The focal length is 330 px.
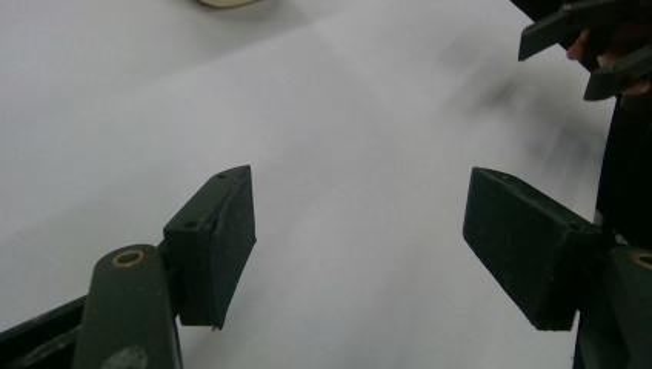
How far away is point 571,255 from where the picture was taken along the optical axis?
0.070 m

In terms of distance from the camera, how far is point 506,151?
278mm

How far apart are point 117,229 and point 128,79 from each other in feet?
0.262

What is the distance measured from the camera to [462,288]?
0.195 meters

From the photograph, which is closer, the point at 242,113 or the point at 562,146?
the point at 242,113

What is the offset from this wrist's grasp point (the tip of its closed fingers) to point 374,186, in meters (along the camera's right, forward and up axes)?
(0.019, 0.090, 0.001)

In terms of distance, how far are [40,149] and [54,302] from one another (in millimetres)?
63

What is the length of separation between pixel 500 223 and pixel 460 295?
120 millimetres

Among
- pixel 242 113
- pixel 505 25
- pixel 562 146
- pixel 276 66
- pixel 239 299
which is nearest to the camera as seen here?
pixel 239 299

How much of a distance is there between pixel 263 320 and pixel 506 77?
33.2 cm

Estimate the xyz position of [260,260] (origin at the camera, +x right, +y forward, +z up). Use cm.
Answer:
(-3.0, 15.3, -3.5)

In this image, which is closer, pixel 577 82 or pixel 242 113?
pixel 242 113

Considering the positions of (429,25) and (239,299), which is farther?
(429,25)

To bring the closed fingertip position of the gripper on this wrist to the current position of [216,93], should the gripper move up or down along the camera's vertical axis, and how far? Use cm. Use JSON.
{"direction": "up", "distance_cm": 5.3}

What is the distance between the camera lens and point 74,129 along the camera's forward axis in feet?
0.477

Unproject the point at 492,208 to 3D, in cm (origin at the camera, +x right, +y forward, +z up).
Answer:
(4.6, 9.2, -0.7)

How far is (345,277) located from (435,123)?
0.488 ft

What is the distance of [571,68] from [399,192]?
36.5 cm

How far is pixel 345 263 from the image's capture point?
0.171 metres

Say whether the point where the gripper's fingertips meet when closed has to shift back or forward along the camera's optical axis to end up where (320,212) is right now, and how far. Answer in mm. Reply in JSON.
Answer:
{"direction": "forward", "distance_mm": 67}

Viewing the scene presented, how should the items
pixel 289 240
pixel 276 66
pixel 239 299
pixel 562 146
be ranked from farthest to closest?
pixel 562 146, pixel 276 66, pixel 289 240, pixel 239 299

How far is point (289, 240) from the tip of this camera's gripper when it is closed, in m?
0.064

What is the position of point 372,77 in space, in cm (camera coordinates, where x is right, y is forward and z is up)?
(3.5, 25.0, 8.0)

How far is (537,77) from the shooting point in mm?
364

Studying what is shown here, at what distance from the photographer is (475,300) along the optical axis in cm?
19.5

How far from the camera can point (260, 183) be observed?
0.171m

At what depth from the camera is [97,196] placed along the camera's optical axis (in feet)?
0.450
